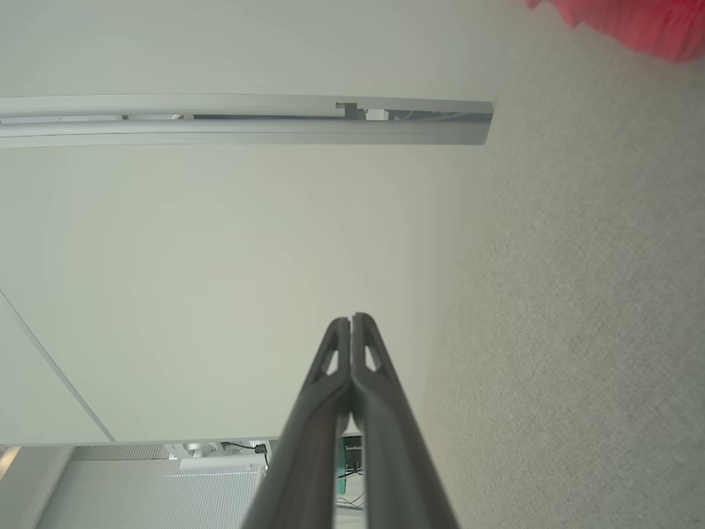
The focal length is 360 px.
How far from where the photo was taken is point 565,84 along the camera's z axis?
0.755ft

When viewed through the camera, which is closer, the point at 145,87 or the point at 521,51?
the point at 521,51

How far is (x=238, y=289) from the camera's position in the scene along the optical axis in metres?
0.78

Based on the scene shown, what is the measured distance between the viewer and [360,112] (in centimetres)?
62.0

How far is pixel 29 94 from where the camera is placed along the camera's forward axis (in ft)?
1.88

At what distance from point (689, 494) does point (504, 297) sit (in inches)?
6.77

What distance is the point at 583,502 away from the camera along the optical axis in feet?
0.60

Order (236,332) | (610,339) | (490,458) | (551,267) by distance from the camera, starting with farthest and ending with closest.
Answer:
(236,332) → (490,458) → (551,267) → (610,339)

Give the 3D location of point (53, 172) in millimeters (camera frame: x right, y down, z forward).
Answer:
(-530, -164, 638)

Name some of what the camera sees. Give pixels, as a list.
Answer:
- garment (642, 26)

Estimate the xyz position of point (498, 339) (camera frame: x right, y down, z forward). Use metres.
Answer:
(0.119, 0.061, 0.295)

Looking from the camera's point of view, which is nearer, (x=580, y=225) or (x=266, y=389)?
(x=580, y=225)

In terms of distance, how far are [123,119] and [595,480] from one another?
75.3 centimetres

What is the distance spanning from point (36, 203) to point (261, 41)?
51.1 cm

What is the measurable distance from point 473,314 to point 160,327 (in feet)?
2.45

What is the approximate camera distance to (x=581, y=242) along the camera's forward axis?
20.2 centimetres

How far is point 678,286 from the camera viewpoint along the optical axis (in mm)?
142

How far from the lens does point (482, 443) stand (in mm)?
313
